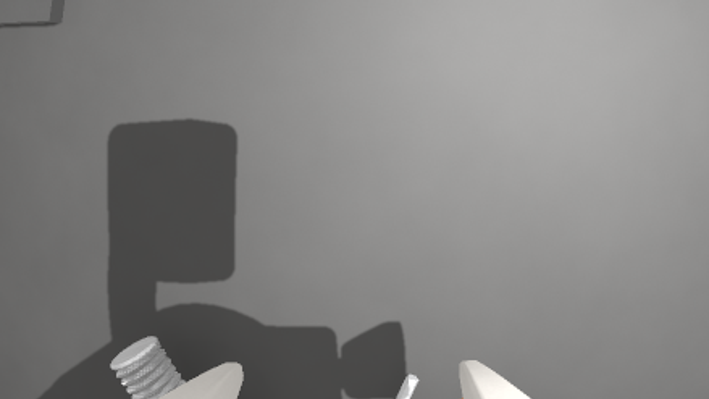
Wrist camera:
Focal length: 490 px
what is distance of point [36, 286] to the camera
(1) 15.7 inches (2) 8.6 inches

2

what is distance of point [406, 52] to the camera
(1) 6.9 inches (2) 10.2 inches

1

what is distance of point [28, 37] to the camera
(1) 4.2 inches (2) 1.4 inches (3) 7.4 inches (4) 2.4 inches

3

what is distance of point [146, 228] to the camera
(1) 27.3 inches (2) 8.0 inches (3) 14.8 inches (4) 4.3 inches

2

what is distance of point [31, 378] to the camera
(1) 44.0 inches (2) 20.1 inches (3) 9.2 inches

3

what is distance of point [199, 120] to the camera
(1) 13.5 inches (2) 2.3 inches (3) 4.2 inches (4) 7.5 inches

4

